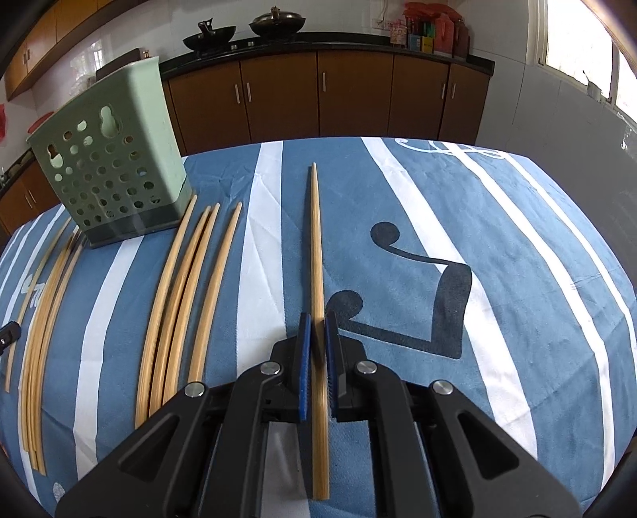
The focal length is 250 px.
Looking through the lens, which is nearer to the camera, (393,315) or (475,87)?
(393,315)

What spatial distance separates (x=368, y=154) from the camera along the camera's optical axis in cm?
26.8

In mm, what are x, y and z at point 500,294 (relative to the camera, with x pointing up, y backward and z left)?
(-25, -138, -129)

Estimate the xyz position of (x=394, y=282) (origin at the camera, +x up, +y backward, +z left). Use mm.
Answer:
(-15, -149, -48)

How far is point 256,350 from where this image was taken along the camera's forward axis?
0.400 feet

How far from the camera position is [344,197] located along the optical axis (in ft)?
0.687

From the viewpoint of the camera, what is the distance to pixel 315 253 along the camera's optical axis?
0.157 metres

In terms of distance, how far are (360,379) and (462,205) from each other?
20.5cm

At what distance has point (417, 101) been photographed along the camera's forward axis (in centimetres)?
114.2

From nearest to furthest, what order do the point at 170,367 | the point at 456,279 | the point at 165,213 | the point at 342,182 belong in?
the point at 170,367
the point at 456,279
the point at 165,213
the point at 342,182

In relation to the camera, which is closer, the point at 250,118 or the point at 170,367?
the point at 170,367

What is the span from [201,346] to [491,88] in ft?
6.291

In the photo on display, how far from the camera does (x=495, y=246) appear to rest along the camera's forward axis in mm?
170

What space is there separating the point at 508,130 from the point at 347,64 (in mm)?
1074

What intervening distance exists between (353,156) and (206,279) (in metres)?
0.206

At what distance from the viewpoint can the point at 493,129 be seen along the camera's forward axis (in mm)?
1172

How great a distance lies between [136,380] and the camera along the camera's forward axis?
103mm
